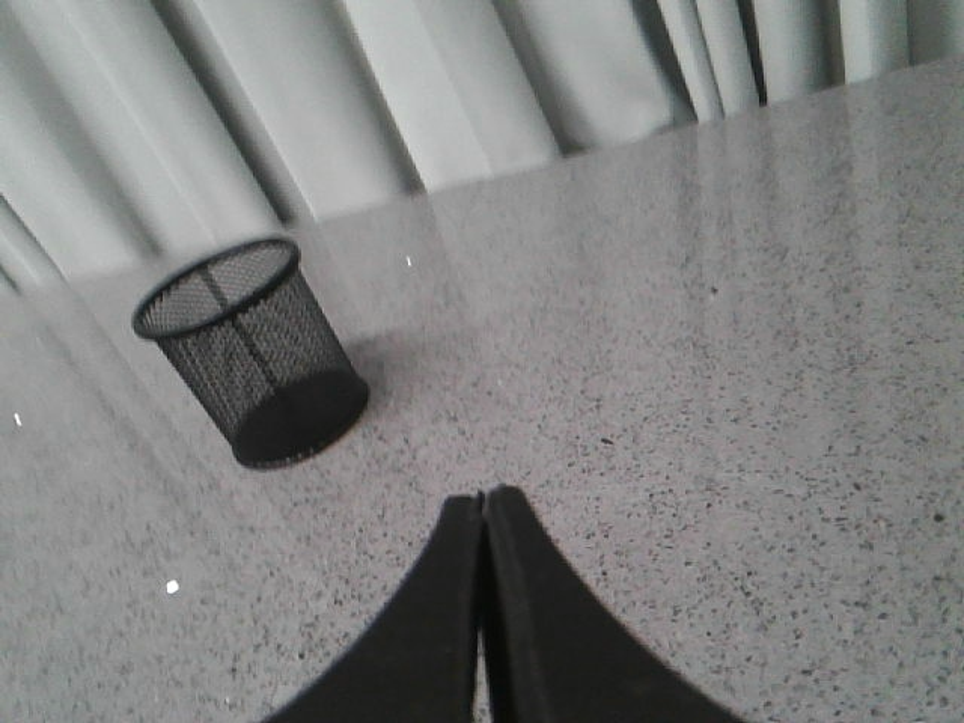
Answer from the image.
How far must I push the gripper forward so the fingertips line up with the bucket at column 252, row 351? No need to be exact.

23 centimetres

Sideways move to line up with the bucket, please. No need to be exact.

Left 11 centimetres

